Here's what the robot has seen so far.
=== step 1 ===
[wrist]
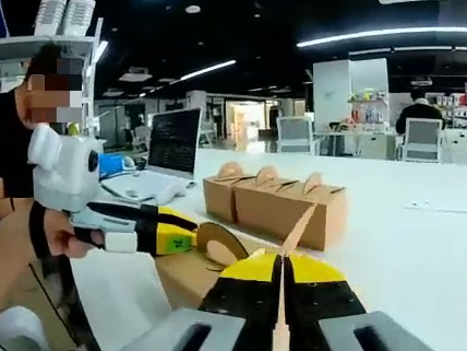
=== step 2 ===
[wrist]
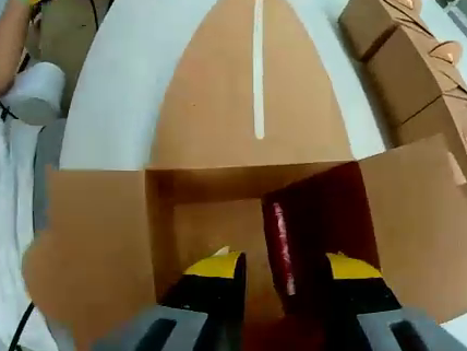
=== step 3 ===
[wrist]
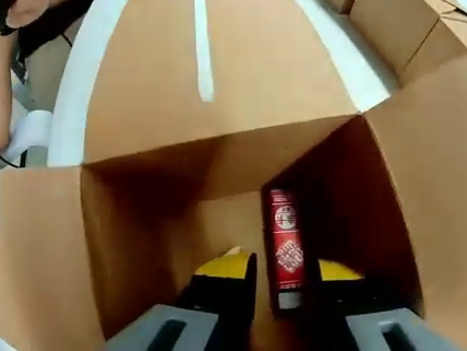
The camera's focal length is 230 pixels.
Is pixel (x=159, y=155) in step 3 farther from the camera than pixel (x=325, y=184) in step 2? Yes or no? no
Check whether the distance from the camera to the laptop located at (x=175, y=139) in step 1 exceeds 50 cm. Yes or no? yes
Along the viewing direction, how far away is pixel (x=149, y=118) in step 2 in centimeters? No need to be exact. 18 cm
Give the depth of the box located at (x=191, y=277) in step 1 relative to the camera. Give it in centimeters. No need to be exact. 19 cm
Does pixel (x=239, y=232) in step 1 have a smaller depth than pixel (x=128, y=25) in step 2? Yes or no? no
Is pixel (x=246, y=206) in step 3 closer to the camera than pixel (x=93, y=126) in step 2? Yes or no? yes
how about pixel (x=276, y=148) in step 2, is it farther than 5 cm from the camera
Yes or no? yes
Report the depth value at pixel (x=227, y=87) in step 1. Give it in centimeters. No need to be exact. 523 cm
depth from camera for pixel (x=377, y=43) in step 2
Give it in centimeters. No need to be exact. 20 cm
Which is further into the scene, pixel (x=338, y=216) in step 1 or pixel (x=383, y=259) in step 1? pixel (x=338, y=216) in step 1
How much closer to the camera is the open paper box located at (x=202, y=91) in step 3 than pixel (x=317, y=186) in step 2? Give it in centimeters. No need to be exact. 6 cm
